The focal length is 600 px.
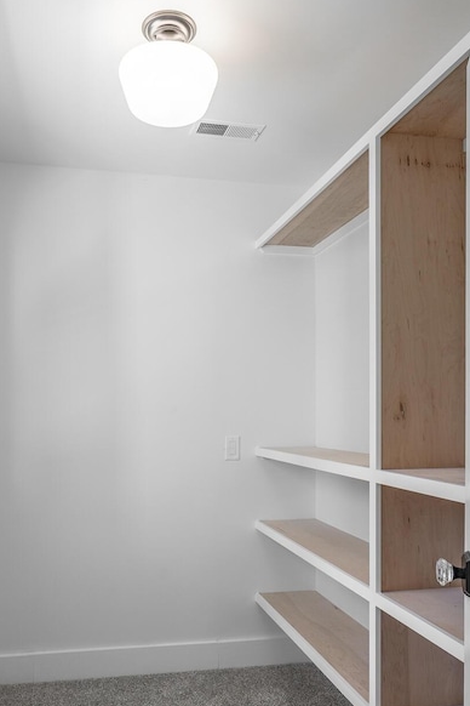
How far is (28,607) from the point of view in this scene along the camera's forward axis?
8.60 feet

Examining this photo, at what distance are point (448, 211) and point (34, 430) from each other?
193 centimetres

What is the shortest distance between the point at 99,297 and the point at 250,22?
1359 mm

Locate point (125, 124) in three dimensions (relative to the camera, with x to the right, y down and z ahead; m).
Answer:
(-0.45, -0.90, 2.50)

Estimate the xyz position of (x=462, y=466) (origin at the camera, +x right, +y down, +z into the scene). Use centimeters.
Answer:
(67, 35, 184)

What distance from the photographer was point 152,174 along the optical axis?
3.00 metres

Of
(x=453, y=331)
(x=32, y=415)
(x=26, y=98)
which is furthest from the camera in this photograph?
(x=32, y=415)

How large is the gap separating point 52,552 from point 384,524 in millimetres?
1655

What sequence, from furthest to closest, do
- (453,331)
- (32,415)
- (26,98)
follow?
(32,415) > (26,98) > (453,331)

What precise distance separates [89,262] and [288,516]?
160 cm

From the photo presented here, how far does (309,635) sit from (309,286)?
5.61ft

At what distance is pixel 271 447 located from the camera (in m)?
3.04

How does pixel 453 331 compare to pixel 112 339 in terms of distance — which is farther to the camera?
pixel 112 339

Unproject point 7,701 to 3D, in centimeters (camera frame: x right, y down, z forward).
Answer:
(-98, 150, 236)

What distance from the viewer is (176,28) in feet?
6.24

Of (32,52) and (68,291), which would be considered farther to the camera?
(68,291)

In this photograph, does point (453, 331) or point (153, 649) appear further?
point (153, 649)

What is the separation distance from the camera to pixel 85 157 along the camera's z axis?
279 centimetres

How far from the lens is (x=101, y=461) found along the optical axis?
2.79 meters

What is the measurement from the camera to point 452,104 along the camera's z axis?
67.1 inches

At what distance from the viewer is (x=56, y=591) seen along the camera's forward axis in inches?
105

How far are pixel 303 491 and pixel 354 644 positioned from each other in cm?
93

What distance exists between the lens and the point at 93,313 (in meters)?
2.85
